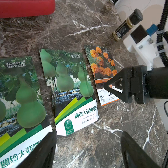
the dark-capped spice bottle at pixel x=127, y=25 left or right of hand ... right
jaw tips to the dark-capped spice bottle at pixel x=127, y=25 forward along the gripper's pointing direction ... 0.323 meters
